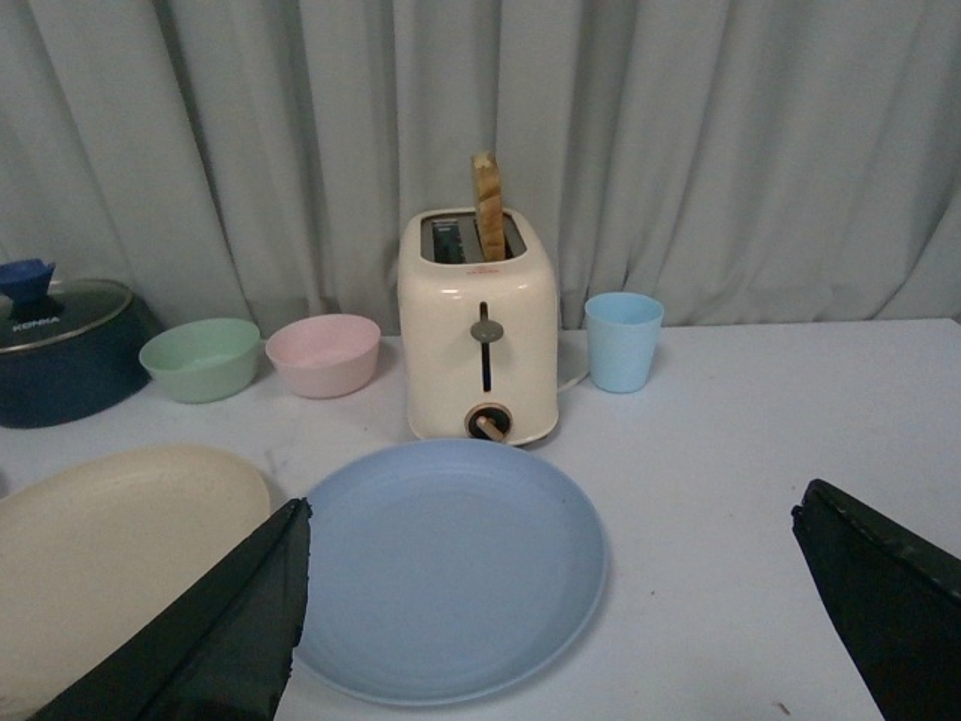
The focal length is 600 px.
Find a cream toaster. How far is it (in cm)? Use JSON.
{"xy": [478, 322], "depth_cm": 44.9}
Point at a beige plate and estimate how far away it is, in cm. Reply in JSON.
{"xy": [108, 539], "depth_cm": 44.7}
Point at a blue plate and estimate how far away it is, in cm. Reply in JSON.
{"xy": [458, 552], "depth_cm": 43.0}
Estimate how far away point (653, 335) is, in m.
0.580
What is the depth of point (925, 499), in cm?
47.1
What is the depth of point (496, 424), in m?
0.496
